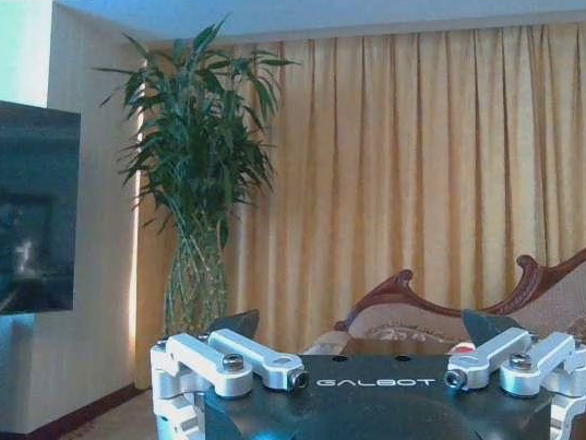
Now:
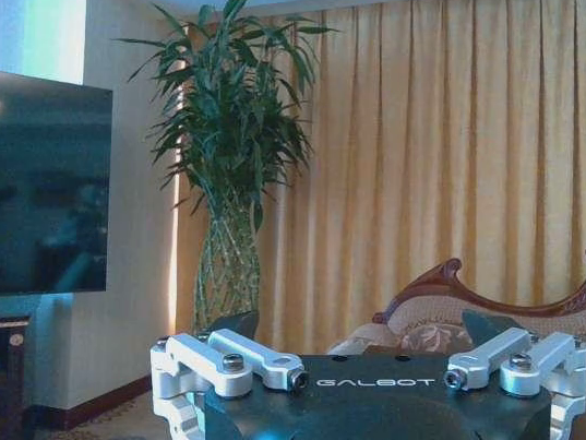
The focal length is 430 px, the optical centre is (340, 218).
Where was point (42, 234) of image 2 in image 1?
[8, 254]
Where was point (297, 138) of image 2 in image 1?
[260, 160]
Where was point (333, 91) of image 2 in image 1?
[292, 116]
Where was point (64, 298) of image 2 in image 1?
[25, 319]
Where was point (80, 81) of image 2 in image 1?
[44, 104]
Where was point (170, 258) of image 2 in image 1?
[131, 276]
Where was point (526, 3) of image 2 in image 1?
[462, 44]
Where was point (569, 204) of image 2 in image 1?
[502, 220]
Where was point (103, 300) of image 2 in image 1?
[65, 320]
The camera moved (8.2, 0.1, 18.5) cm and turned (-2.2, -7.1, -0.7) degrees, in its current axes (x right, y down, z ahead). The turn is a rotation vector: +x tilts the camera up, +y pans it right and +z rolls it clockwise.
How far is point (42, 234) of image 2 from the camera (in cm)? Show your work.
In image 1: (8, 254)
Lens distortion: small
With the camera's turn undone = (8, 254) rotated by (2.2, 7.1, 0.7) degrees = (86, 232)
Shift in x = 86 - 42 = 44 px
Pixels from centre = 86 - 340 = -254 px
Depth = (focal length * move right - pixels from centre * move ahead) / shift = (430 * 8.2 - (-254) * 18.5) / 44 = (3526 - (-4699)) / 44 = 8225 / 44 = 186.9 cm
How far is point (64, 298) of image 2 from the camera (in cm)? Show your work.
In image 1: (25, 319)
Lens distortion: small
With the camera's turn undone = (25, 319) rotated by (2.2, 7.1, 0.7) degrees = (101, 291)
Shift in x = 101 - 64 = 37 px
Pixels from centre = 101 - 340 = -239 px
Depth = (focal length * move right - pixels from centre * move ahead) / shift = (430 * 8.2 - (-239) * 18.5) / 37 = (3526 - (-4421.5)) / 37 = 7947.5 / 37 = 214.8 cm
